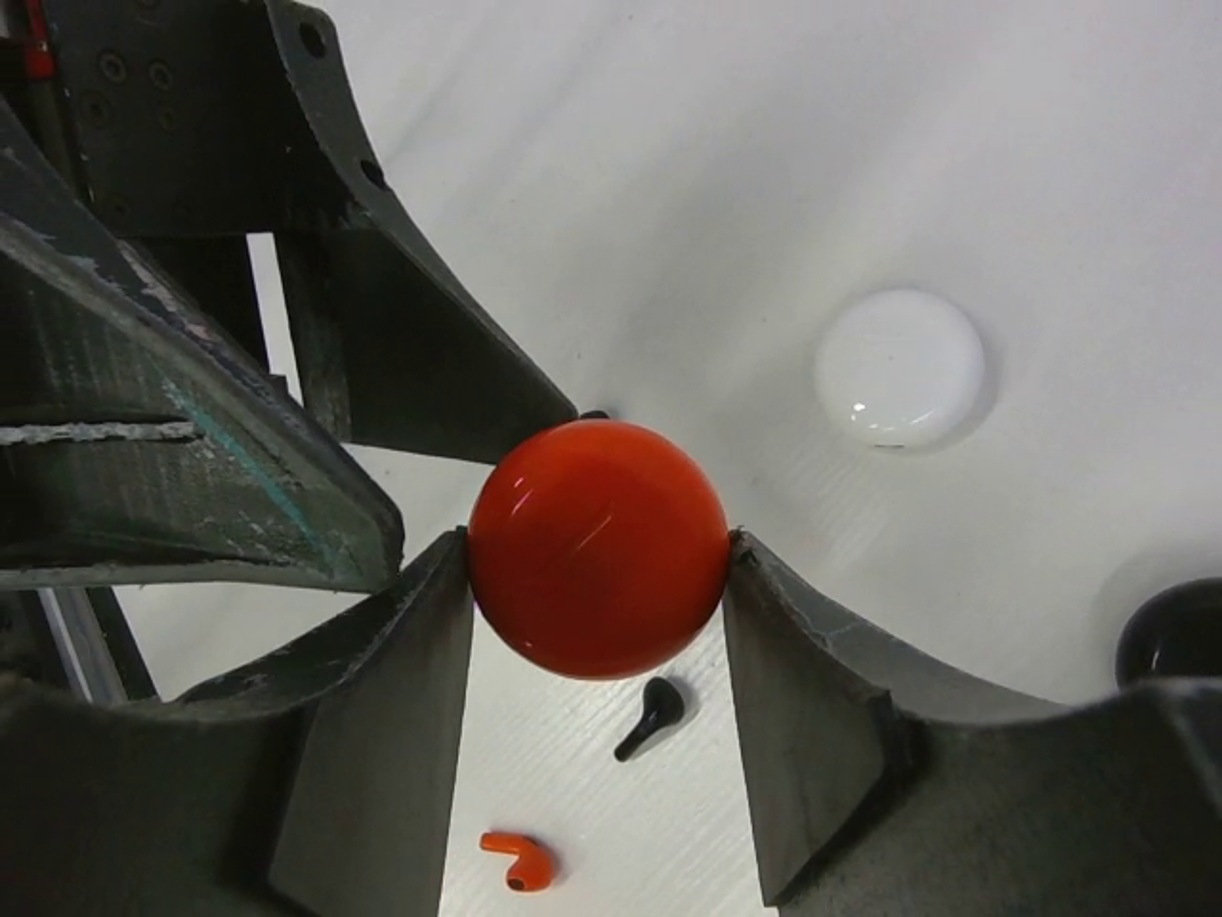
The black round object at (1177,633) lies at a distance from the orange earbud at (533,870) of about 20.6 cm.
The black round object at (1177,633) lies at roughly 17.9 cm from the camera.
